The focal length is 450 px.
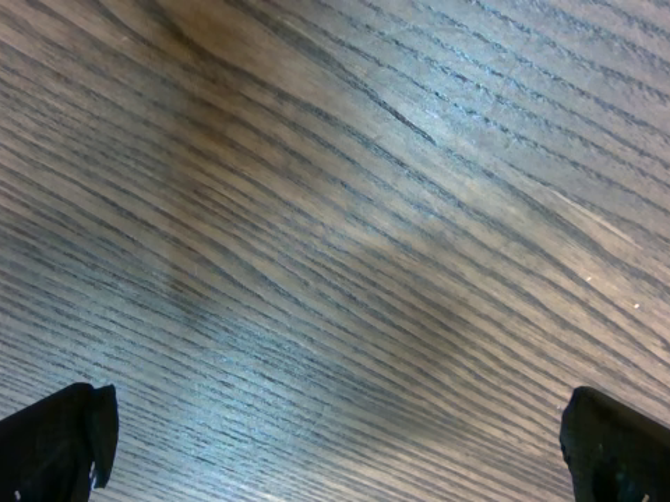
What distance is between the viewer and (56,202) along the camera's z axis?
0.11 metres

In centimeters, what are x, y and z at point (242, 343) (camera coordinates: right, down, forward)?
(-2.6, 2.6, 12.8)

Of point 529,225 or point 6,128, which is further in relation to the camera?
point 529,225

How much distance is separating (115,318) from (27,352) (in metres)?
0.03

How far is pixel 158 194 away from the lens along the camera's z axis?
0.11 m

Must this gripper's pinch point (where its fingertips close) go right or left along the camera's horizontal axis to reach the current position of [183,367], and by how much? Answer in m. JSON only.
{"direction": "left", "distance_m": 0.040}

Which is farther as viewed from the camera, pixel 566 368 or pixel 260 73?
pixel 566 368

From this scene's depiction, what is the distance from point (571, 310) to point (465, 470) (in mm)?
63

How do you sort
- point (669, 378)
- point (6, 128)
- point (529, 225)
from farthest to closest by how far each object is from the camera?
point (669, 378), point (529, 225), point (6, 128)

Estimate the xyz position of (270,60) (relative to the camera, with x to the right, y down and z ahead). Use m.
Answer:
(-0.016, -0.045, 0.107)

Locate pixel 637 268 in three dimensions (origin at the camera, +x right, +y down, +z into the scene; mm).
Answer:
(88, 5, 133)

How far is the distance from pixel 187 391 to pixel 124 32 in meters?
0.10

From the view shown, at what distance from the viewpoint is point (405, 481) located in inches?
5.83

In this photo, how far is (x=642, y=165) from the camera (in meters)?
0.12

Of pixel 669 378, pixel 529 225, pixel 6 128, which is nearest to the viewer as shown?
pixel 6 128

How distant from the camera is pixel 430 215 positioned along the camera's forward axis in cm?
12.3

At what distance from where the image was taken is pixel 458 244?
12.6 cm

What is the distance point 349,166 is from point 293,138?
0.02 m

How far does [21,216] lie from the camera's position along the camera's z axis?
0.367 ft

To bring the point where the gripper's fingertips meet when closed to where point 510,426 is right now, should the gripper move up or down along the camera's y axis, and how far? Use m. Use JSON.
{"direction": "down", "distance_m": 0.022}

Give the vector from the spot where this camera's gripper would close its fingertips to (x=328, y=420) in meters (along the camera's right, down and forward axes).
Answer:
(0.001, 0.018, 0.043)

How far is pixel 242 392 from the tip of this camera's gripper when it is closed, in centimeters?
4.5

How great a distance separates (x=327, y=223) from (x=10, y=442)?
80 mm

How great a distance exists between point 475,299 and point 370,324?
0.102ft

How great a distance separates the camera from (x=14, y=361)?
12.3cm

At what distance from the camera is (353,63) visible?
0.359 feet
